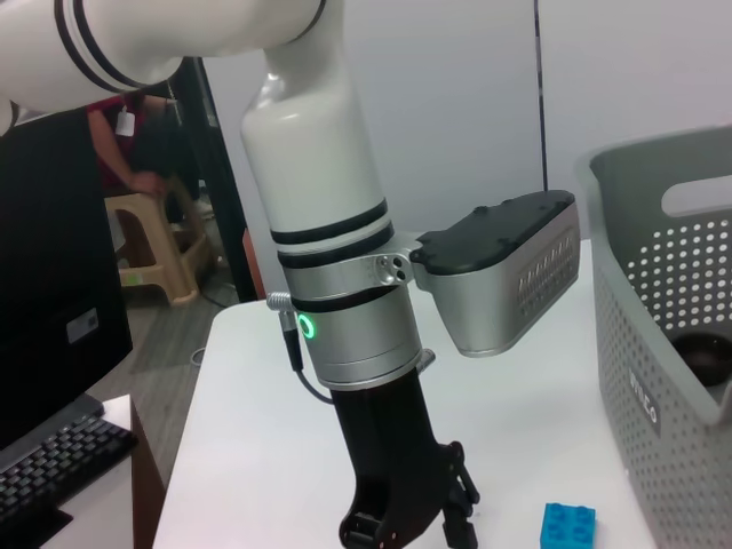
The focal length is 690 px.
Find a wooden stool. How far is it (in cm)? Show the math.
Pixel: (178, 254)
Edges: (143, 194), (178, 303)
Span in pixels = sqrt((178 - 143)^2 + (303 - 194)^2) = 114 px
True span: about 44.7 cm
Depth = focal length * true span / span in pixels = 690 * 44.7 / 114 = 270.6 cm
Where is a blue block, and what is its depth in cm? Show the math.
Pixel: (567, 528)
Edges: (542, 526), (595, 526)
Span in pixels = 595 - 542 = 53 px
True span: about 3.2 cm
Depth = focal length * true span / span in pixels = 690 * 3.2 / 53 = 41.7 cm
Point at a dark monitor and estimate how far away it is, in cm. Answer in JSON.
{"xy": [64, 331], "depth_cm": 88.2}
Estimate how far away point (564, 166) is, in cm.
87.4
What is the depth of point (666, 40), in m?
0.782
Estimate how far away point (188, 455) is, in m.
0.586
